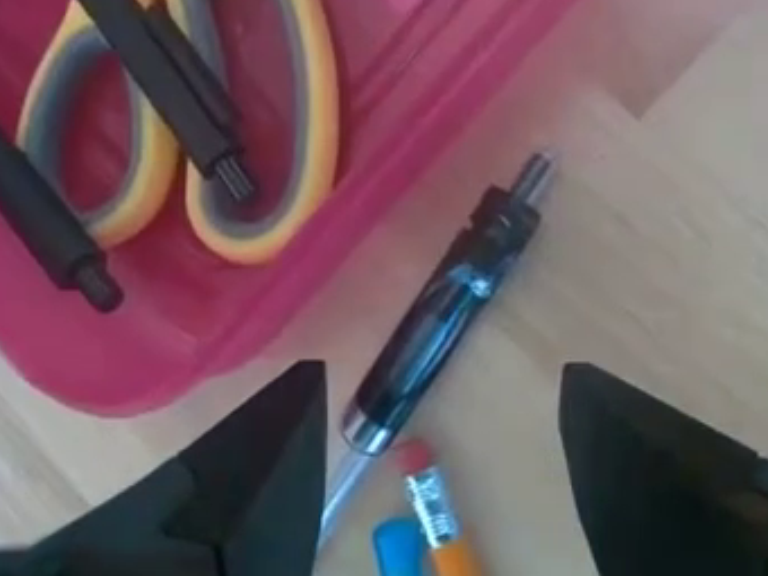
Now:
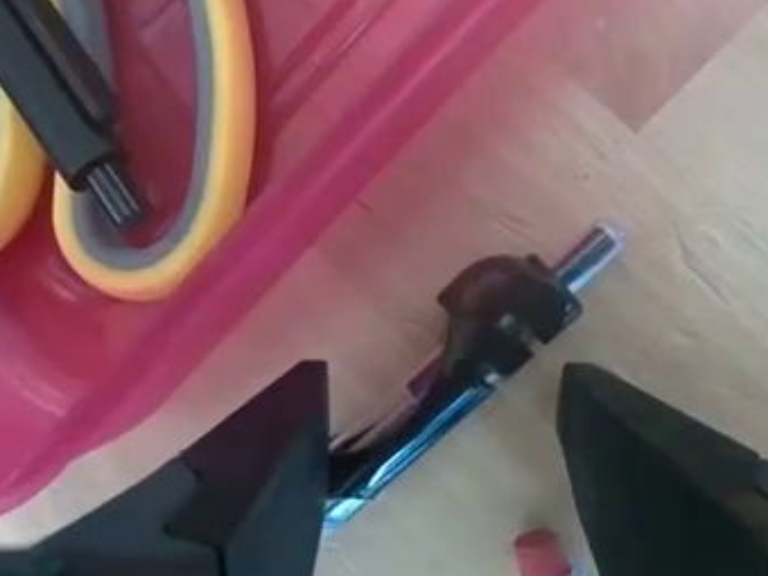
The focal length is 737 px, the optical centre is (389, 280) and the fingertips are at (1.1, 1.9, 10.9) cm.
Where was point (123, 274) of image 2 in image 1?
[240, 243]
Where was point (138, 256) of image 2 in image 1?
[251, 229]
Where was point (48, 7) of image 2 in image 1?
[184, 42]
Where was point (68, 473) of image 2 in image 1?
[198, 390]
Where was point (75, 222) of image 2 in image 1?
[203, 204]
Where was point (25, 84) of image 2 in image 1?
[170, 100]
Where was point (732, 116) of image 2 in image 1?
[715, 104]
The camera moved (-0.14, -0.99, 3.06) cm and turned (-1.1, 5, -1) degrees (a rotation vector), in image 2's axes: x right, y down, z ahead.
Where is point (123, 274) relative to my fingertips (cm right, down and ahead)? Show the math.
In image 1: (240, 243)
Lens distortion: small
Without the rotation = (240, 243) rotated by (1.1, -5, 1) degrees = (172, 225)
Parallax in x = 172 - 123 = 49 px
Pixels from centre = 172 - 389 = -217 px
Depth = (focal length · move right - pixels from centre · move ahead) / parallax = (737 · (-0.14) - (-217) · 3.06) / 49 = (-103.18 - (-664.02)) / 49 = 560.84 / 49 = 11.4 cm
Right of the camera = (x - centre x) · depth / focal length = (123 - 389) · 11.4 / 737 = -4.1 cm
Down from the camera = (y - centre y) · depth / focal length = (274 - 280) · 11.4 / 737 = -0.1 cm
From the fingertips = (right, down, depth) - fingertips = (-4.1, -0.1, 11.4) - (1.1, 1.9, 10.9) = (-5.2, -2.0, 0.5) cm
Between the fingers? no
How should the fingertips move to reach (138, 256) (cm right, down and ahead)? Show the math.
In image 1: (251, 229)
Lens distortion: small
Without the rotation = (251, 229) rotated by (1.1, -5, 1) degrees = (184, 211)
Parallax in x = 184 - 138 = 46 px
Pixels from centre = 184 - 389 = -205 px
Depth = (focal length · move right - pixels from centre · move ahead) / parallax = (737 · (-0.14) - (-205) · 3.06) / 46 = (-103.18 - (-627.3)) / 46 = 524.12 / 46 = 11.4 cm
Right of the camera = (x - centre x) · depth / focal length = (138 - 389) · 11.4 / 737 = -3.9 cm
Down from the camera = (y - centre y) · depth / focal length = (256 - 280) · 11.4 / 737 = -0.4 cm
From the fingertips = (right, down, depth) - fingertips = (-3.9, -0.4, 11.4) - (1.1, 1.9, 10.9) = (-5.0, -2.3, 0.5) cm
Between the fingers? no
